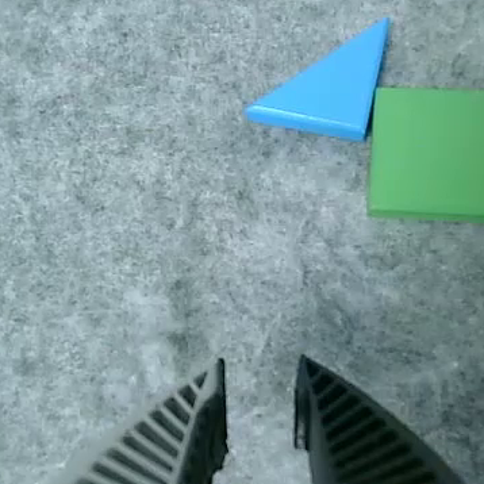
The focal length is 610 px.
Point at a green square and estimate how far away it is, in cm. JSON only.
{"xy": [438, 139], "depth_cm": 14.3}
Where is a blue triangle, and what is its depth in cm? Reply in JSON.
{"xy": [327, 99], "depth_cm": 14.6}
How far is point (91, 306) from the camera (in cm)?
15.1
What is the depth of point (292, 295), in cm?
14.9
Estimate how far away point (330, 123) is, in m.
0.145
